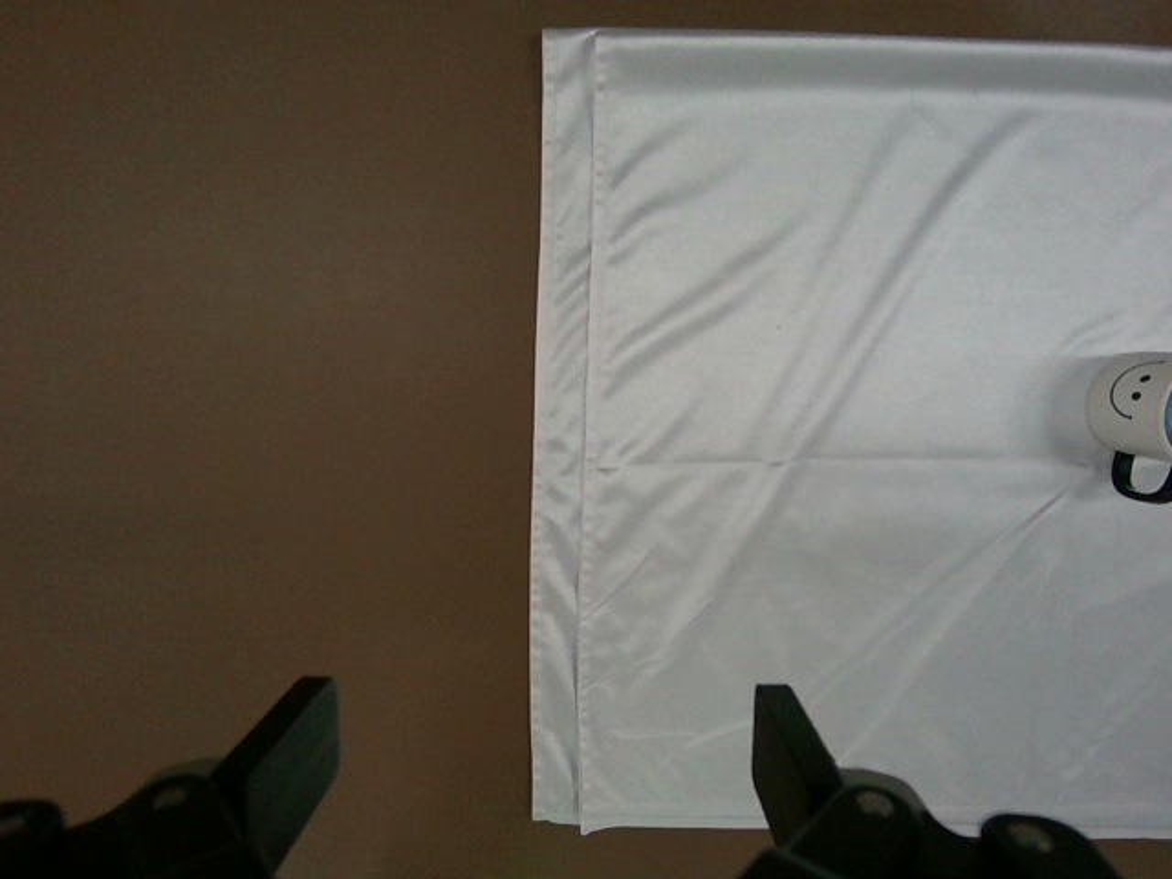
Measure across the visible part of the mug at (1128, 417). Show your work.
Actual span ≈ 12.0 cm
Endpoints: (1128, 354), (1128, 497)
Span in the image = 497 − 354 = 143 px
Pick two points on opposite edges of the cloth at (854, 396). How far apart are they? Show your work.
Actual span ≈ 62.8 cm
Endpoints: (850, 763), (858, 38)
Span in the image = √((858 − 850)² + (763 − 38)²) = 725 px
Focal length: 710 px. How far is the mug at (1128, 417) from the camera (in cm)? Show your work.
Depth = focal length × actual span ÷ span in the image = 710 × 12.0 ÷ 143 = 59.6 cm
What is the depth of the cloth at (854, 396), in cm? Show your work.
Depth = focal length × actual span ÷ span in the image = 710 × 62.8 ÷ 725 = 61.5 cm
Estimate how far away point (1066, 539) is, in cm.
63.0
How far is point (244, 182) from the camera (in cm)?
56.8
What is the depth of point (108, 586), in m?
0.613
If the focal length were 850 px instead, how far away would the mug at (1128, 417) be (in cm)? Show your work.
Depth = focal length × actual span ÷ span in the image = 850 × 12.0 ÷ 143 = 71.3 cm
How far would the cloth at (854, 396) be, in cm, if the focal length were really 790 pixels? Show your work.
Depth = focal length × actual span ÷ span in the image = 790 × 62.8 ÷ 725 = 68.4 cm
